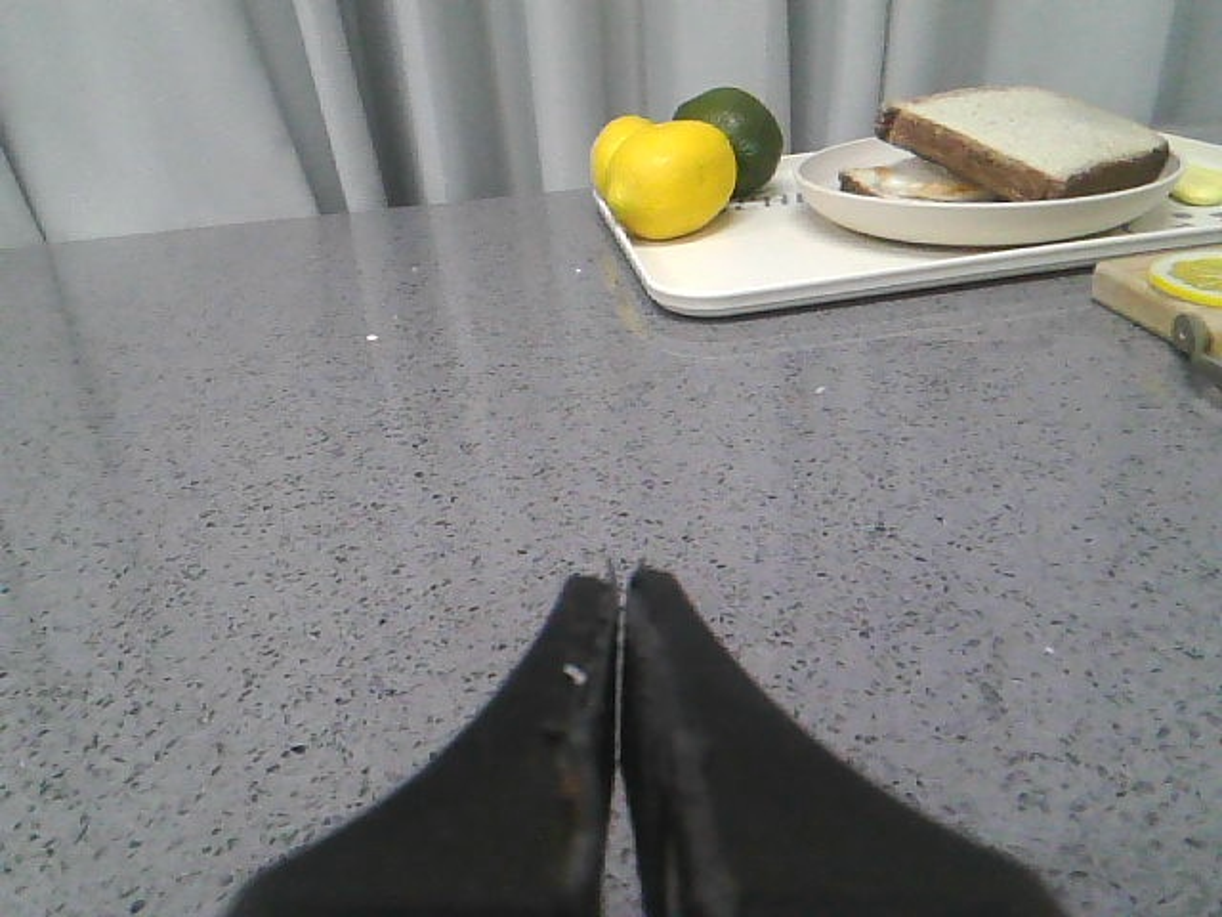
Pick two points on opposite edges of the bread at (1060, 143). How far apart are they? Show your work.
Physical size ≈ 14.4 cm
Edges: (888, 143), (1165, 143)
Size in pixels = 1165 - 888 = 277 px
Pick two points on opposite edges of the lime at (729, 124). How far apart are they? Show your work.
Physical size ≈ 6.9 cm
Edges: (706, 92), (770, 178)
Size in pixels = √((770 - 706)² + (178 - 92)²) = 107 px
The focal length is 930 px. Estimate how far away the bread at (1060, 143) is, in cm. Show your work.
Depth = focal length × physical size / size in pixels = 930 × 14.4 / 277 = 48.3 cm
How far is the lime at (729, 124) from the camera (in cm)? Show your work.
Depth = focal length × physical size / size in pixels = 930 × 6.9 / 107 = 60.0 cm
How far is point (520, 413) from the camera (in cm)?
35.1
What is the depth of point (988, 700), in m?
0.202
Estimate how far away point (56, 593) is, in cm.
27.1
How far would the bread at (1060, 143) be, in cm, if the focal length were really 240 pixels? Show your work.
Depth = focal length × physical size / size in pixels = 240 × 14.4 / 277 = 12.5 cm
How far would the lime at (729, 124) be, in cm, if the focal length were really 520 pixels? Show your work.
Depth = focal length × physical size / size in pixels = 520 × 6.9 / 107 = 33.5 cm
